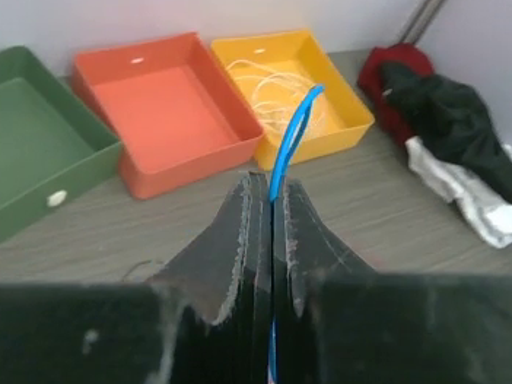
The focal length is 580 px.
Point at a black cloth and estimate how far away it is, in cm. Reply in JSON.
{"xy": [445, 111], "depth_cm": 77.7}
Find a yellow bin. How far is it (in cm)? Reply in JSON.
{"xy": [273, 69], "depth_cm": 92.8}
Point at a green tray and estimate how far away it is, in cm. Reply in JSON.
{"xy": [0, 145], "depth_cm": 67.5}
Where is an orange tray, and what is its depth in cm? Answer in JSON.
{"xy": [185, 126], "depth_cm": 79.1}
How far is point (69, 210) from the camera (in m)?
0.655
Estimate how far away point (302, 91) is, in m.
0.917
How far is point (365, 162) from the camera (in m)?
0.867
